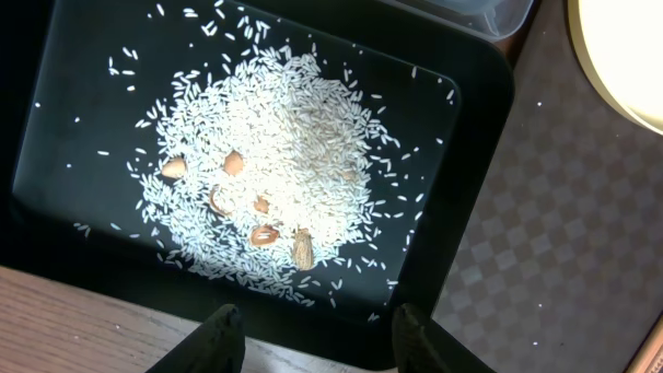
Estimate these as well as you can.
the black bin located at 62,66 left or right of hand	Left
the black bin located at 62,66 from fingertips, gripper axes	0.149 m to the left / 0.050 m up / 0.150 m forward
